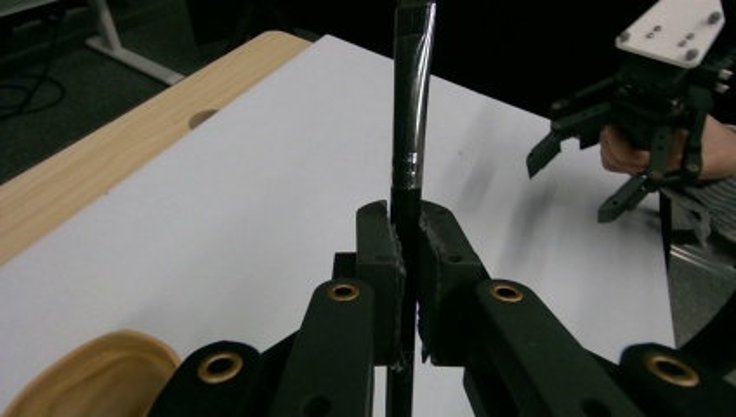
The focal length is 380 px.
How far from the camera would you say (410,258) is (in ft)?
0.32

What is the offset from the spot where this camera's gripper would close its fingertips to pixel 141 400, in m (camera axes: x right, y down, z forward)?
(-0.146, 0.108, 0.111)

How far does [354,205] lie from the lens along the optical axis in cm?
37.2

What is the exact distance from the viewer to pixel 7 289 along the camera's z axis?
0.881ft

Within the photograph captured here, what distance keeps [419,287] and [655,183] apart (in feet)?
0.91

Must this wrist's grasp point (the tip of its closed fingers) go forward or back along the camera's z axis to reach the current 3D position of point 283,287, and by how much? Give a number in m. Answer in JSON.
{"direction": "forward", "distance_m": 0.190}

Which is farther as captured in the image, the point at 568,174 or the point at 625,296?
the point at 568,174

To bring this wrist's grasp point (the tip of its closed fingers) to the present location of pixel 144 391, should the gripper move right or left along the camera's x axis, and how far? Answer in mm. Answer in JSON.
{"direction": "left", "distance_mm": 144}

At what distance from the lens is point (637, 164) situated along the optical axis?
1.092 feet

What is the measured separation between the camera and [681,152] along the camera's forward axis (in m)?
0.29

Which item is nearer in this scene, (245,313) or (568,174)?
(245,313)

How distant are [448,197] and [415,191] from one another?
1.029ft

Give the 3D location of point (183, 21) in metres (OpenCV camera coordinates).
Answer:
(-0.957, -0.967, 1.934)

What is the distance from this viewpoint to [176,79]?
1575 mm

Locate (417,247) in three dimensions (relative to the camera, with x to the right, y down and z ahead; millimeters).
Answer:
(13, 10, 96)

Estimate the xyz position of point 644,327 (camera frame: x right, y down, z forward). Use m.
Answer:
(0.247, 0.106, 0.334)

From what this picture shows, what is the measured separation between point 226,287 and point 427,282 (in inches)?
9.79

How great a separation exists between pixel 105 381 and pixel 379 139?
33.6cm

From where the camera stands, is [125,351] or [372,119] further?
[372,119]

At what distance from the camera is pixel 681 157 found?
0.936 ft

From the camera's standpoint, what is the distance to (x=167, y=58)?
1.71 m

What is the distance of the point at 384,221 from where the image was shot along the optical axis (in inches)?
3.87

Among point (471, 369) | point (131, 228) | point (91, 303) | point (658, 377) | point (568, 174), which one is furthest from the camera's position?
point (568, 174)

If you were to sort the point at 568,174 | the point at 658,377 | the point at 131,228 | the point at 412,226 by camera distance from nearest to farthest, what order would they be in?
the point at 658,377, the point at 412,226, the point at 131,228, the point at 568,174

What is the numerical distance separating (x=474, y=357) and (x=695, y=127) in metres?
0.32

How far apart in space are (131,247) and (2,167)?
1335mm

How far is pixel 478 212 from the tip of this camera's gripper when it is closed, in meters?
0.30
